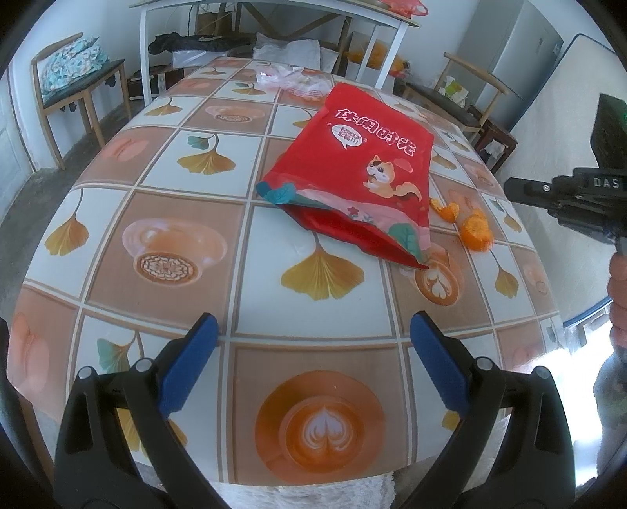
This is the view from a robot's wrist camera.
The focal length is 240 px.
How far does the camera sit from the point at x=270, y=102, in cm? Digits only. 27.2
What's the camera's distance to the point at x=457, y=279, in cm? Digits only. 16.6
How far is the point at x=404, y=279 from me, looking through this camera, in cm? Digits only. 15.4
What is the true 3D distance from the point at x=280, y=212 to the point at x=404, y=279, in cm? Digits only. 9.6
what depth is the point at x=280, y=212 at
[cm] Digits only. 16.3
From where the camera stands, is the point at x=151, y=361 or the point at x=367, y=435 closer? point at x=151, y=361
How far off is the point at x=328, y=389 from the point at x=151, y=361, in cm? Digits only. 8.2
